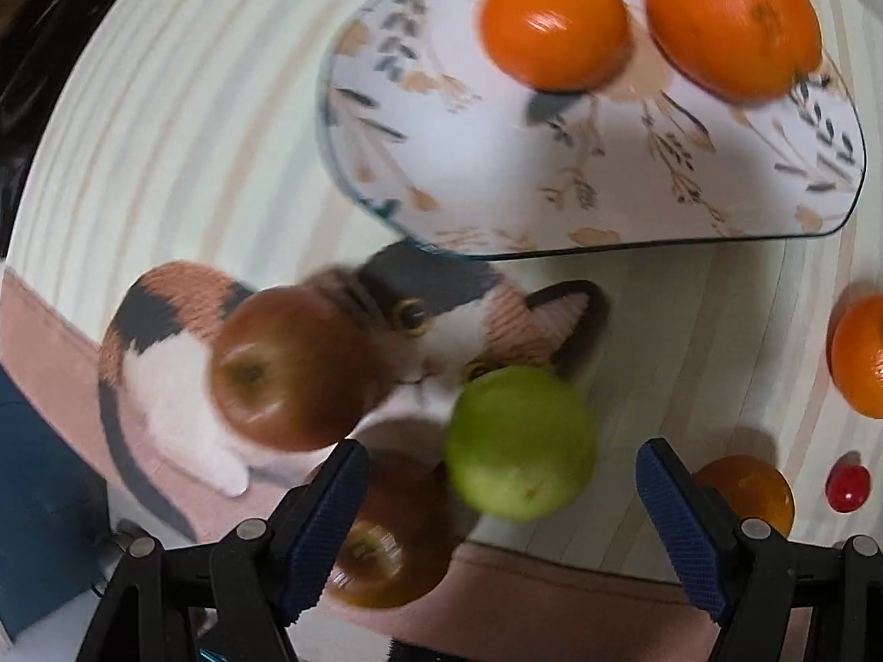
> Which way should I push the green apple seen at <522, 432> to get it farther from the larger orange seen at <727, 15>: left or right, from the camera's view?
left
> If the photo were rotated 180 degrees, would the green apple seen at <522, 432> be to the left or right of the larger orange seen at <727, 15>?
right
